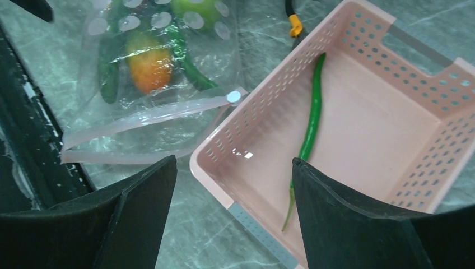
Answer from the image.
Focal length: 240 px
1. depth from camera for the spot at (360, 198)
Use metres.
0.086 m.
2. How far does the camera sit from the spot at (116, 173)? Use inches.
13.1 in.
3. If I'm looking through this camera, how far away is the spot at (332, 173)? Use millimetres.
320 mm.
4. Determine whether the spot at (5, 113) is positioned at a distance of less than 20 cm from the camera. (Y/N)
N.
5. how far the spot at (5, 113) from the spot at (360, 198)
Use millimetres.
489 mm.
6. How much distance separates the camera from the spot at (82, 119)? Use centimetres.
35.2 cm.
